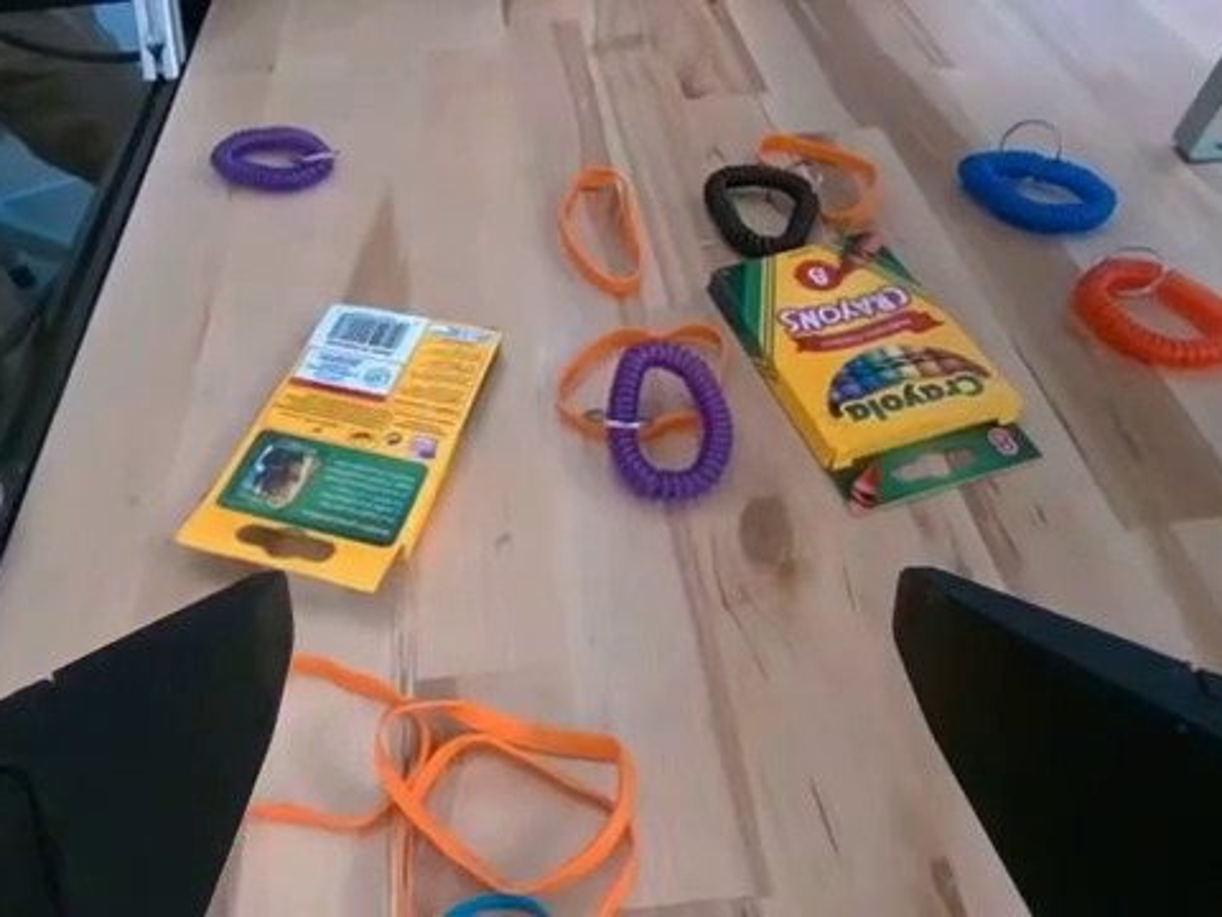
[request] How far is the yellow-and-green crayon box seen at [882, 378] from where the picture was taken? I need it in cm. Tell me briefly.
[reply] About 28.3cm from the camera.
[request] i need the depth for the purple coil seen at [660, 485]
I need it in cm. Tell me briefly.
[reply] Looks like 26.5cm.
[request] How wide does the purple coil seen at [660, 485] measure? I need it in cm. Tell me briefly.
[reply] That'd be about 4.2cm.
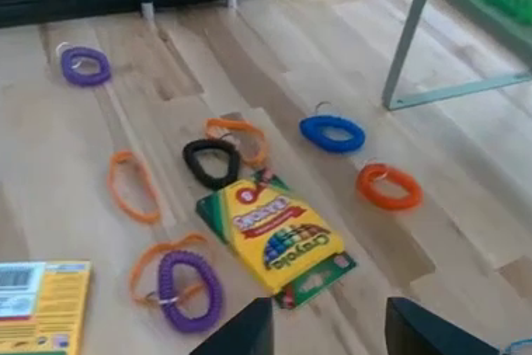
[request] How far is the purple coil seen at [188, 324] from where the picture was taken? I need it in cm. Tell me briefly.
[reply] About 29.0cm from the camera.
